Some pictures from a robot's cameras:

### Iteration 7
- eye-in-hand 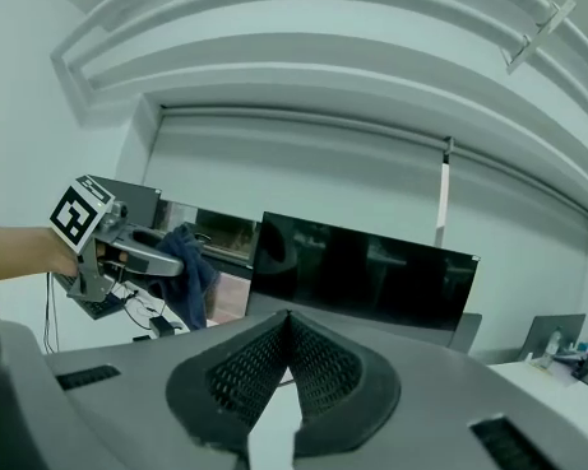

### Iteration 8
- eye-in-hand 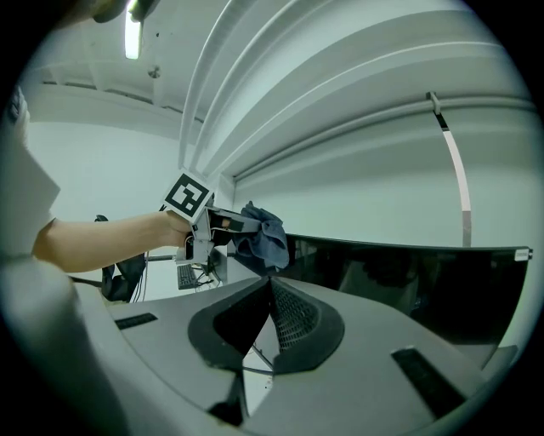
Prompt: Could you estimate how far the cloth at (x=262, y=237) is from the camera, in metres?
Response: 0.262 m.

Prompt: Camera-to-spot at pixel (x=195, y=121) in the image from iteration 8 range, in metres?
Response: 2.028 m.

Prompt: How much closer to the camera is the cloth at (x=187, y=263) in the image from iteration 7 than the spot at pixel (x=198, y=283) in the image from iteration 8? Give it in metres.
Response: 0.582 m.

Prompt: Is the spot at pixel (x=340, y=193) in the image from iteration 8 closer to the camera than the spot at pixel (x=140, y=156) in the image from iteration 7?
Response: Yep.

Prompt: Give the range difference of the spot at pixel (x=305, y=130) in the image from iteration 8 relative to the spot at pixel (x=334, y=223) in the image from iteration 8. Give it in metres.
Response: 0.099 m.

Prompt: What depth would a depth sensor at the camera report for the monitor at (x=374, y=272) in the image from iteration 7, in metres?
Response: 0.476 m.

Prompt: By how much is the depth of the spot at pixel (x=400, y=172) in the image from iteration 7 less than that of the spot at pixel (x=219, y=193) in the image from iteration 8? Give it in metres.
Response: 0.616 m.

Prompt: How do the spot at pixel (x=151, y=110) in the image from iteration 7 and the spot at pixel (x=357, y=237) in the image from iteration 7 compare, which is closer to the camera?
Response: The spot at pixel (x=357, y=237) in the image from iteration 7.

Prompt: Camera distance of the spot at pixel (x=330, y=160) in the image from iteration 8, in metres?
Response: 0.616 m.

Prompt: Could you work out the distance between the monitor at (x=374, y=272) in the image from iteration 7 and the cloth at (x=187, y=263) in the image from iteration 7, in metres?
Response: 0.426 m.

